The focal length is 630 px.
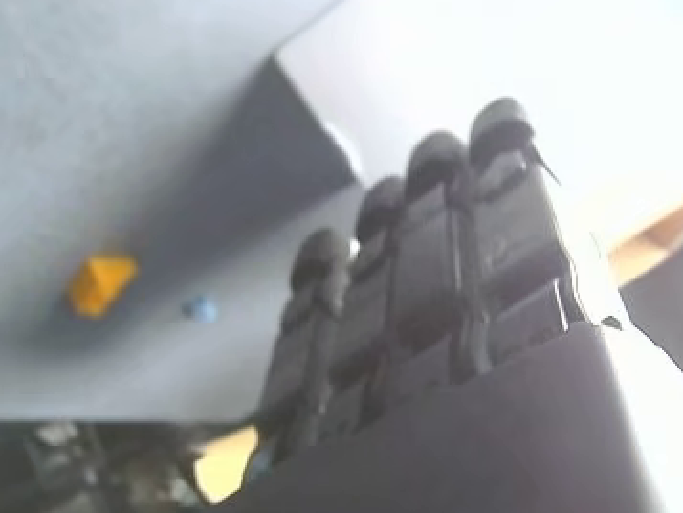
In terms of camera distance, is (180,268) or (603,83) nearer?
(603,83)

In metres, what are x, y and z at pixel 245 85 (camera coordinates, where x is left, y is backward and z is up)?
(0.048, -0.325, 0.085)

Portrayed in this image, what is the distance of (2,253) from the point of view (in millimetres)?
329

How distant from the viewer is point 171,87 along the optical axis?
29.9cm

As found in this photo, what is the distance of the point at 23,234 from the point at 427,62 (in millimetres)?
219

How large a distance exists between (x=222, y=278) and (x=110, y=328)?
0.304ft

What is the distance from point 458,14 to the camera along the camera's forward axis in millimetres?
295

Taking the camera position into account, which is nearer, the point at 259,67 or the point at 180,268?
the point at 259,67

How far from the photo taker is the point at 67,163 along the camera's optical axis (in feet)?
0.986

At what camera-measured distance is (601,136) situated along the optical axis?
0.263m

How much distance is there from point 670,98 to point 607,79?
0.98 inches

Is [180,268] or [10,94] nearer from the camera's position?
[10,94]

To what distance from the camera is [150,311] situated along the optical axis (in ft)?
1.552

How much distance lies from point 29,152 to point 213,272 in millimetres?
205

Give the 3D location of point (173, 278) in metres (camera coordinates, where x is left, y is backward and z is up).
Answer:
(0.121, -0.447, -0.016)

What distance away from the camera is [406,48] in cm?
29.6

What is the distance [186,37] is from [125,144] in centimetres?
6.4

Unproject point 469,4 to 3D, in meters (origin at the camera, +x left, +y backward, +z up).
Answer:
(-0.056, -0.295, 0.110)

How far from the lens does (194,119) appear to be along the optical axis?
12.75 inches

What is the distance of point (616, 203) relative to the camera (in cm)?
25.3

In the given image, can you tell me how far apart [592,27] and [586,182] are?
0.068 m
